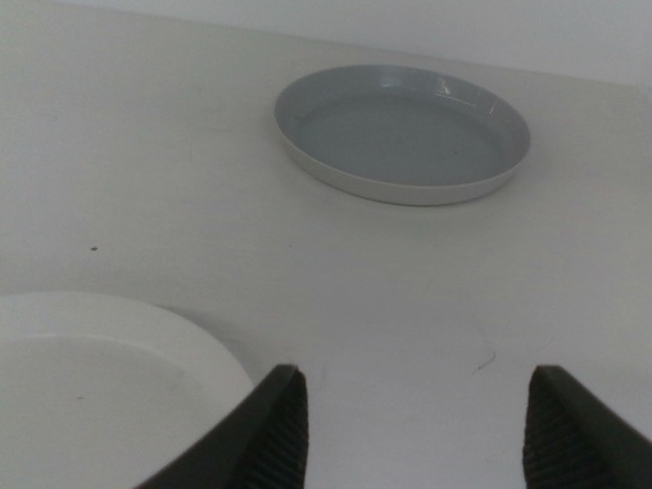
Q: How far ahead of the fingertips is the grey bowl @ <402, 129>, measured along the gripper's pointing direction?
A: Around 0.387 meters to go.
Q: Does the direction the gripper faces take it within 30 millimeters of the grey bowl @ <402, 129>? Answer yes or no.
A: yes
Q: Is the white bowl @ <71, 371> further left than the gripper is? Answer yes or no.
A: yes
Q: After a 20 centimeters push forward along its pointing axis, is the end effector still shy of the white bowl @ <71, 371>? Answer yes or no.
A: no
